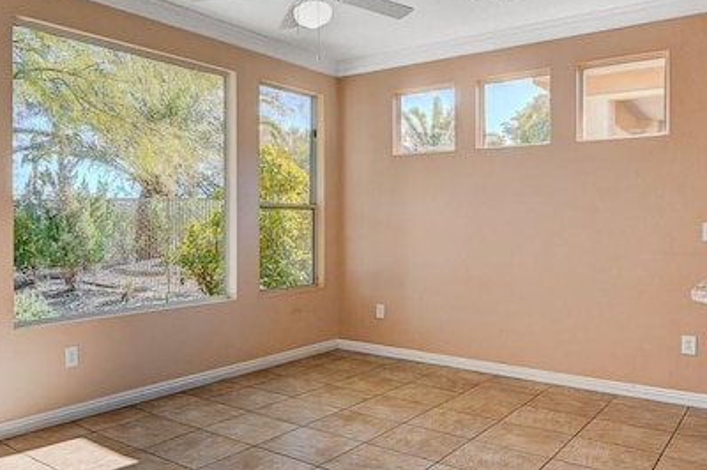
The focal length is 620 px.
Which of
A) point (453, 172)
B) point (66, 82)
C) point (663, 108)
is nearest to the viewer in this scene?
point (66, 82)

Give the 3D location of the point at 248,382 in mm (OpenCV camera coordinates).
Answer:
(-802, 1110, 4687)

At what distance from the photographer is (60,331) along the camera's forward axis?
11.9 feet

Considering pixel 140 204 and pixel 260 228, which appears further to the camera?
pixel 260 228

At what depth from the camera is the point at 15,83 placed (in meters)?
3.39

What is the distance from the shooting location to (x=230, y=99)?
190 inches

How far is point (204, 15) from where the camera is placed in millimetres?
4418

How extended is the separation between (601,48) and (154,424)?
400cm

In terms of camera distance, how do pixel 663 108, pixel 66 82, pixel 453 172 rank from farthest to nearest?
pixel 453 172, pixel 663 108, pixel 66 82

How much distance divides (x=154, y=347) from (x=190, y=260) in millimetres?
698

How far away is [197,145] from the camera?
4580 millimetres

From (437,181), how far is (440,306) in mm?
1073

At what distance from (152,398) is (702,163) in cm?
399

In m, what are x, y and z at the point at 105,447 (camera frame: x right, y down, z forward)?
(-1.34, 1.15, 3.27)

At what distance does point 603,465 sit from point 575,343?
5.19ft

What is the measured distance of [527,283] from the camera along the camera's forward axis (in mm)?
5060

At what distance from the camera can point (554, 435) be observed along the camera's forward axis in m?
3.80

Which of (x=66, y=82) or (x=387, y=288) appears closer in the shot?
(x=66, y=82)

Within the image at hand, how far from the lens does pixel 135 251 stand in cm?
413

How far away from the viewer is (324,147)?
5844 mm

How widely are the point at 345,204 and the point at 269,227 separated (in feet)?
3.20

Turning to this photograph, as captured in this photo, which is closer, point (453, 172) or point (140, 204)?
point (140, 204)

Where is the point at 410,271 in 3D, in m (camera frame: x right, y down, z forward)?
(0.49, 0.31, 5.62)
